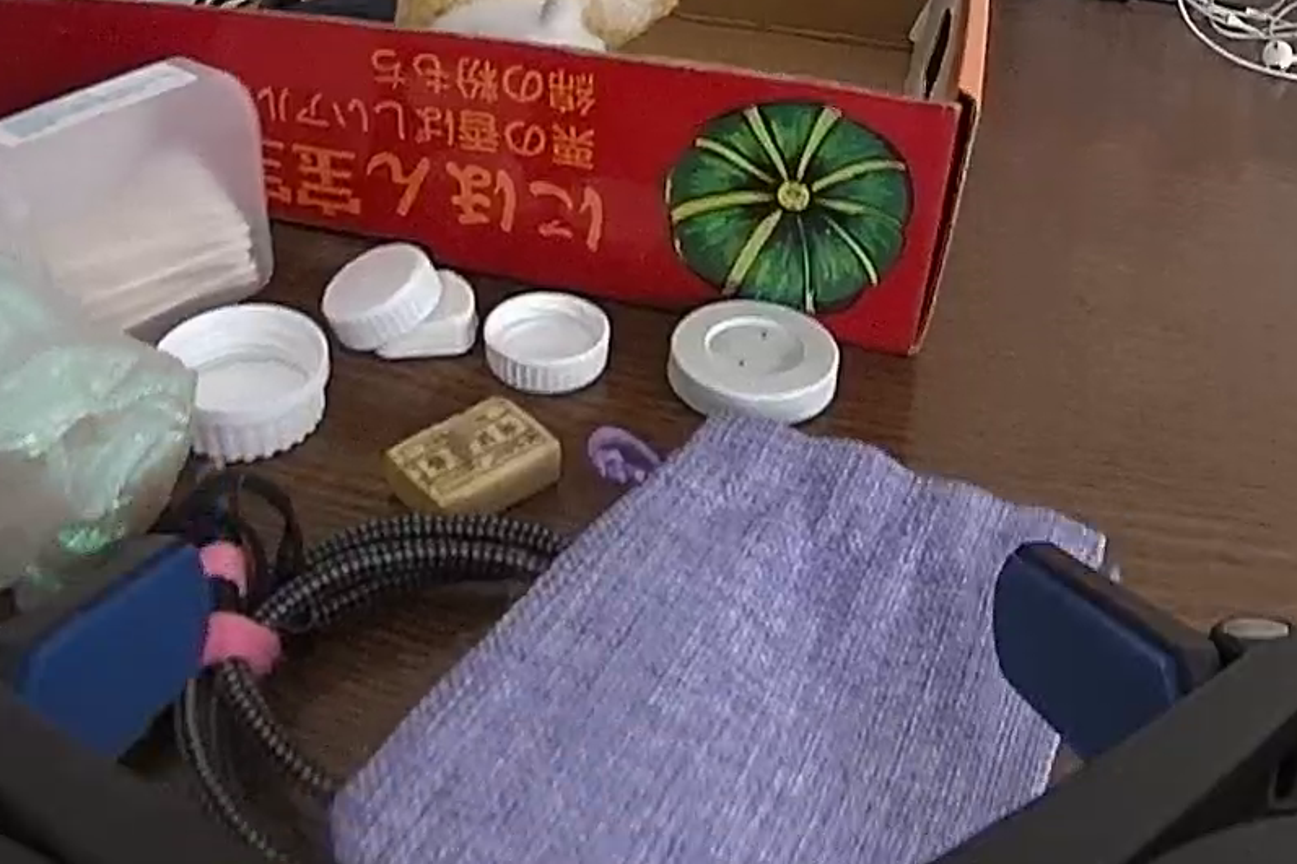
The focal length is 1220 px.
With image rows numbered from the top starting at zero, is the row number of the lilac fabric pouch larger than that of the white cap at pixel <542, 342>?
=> Yes
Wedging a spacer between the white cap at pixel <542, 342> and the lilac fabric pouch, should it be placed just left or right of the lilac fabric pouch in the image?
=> Left
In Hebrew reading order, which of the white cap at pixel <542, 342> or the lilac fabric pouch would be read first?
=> The lilac fabric pouch
